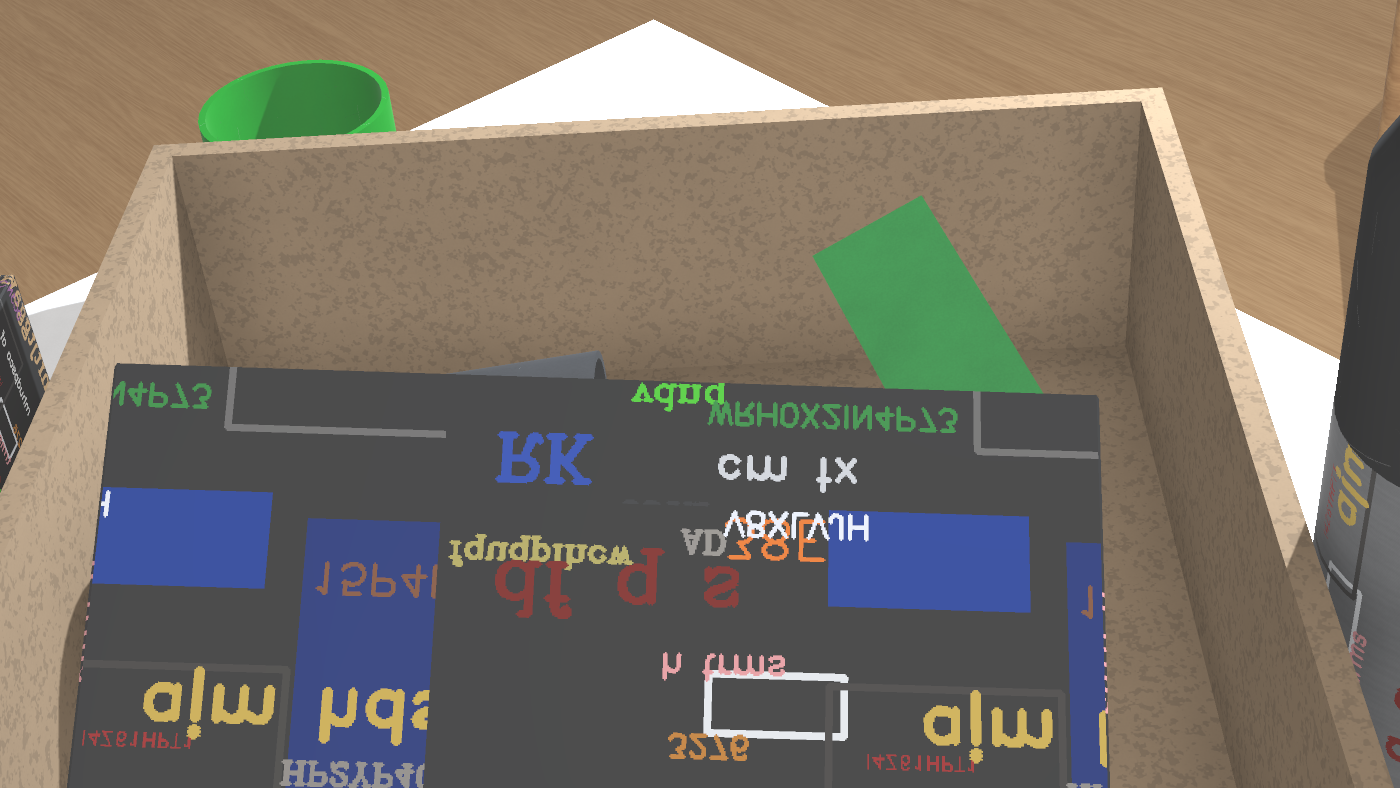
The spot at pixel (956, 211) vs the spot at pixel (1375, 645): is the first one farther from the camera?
Yep.
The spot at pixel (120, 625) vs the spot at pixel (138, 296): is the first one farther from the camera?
Nope.
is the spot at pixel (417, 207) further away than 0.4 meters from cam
Yep.
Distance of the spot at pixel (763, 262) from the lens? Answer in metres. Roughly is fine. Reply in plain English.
0.84 meters, roughly.
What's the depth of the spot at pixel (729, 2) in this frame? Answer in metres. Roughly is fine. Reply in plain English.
2.86 meters from the camera.
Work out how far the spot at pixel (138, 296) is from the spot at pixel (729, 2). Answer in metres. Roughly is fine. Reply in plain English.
approx 2.17 meters
